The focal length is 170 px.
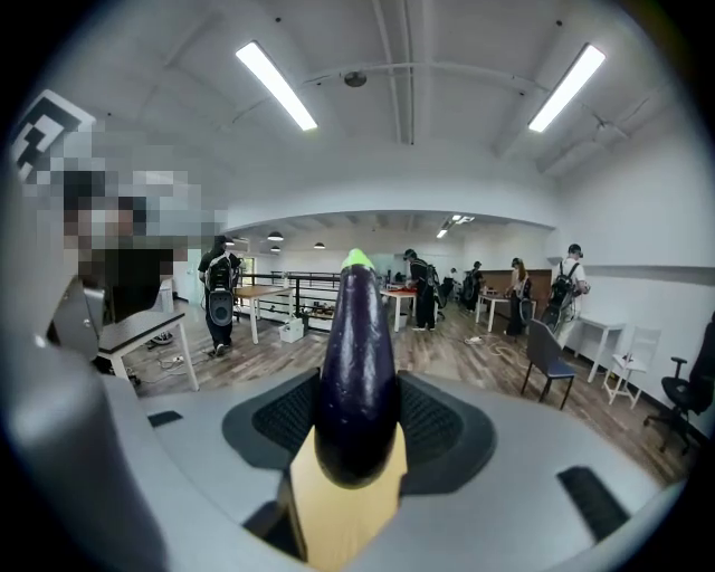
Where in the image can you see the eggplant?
[358, 369]

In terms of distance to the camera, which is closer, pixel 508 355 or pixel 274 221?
pixel 508 355

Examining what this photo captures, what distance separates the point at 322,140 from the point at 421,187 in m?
2.10

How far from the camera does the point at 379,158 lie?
261.5 centimetres

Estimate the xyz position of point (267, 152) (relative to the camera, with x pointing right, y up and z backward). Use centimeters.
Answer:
(-200.2, 293.2, -283.5)

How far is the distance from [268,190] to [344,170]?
6.019 feet

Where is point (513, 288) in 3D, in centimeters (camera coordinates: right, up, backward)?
(324.4, -4.1, -283.6)

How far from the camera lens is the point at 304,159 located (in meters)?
2.96

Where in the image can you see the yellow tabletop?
(341,520)

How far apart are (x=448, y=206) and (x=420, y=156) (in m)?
1.04

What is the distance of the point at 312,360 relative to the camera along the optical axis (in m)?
2.08

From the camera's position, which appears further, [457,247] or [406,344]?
[457,247]

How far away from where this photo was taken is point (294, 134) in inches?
94.32

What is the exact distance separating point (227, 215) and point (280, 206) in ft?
6.46

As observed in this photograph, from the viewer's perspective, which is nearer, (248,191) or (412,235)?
(248,191)

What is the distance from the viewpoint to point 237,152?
8.645ft

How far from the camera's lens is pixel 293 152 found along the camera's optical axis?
293.8 centimetres

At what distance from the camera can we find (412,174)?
8.243 ft

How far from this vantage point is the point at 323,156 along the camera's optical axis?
112.64 inches
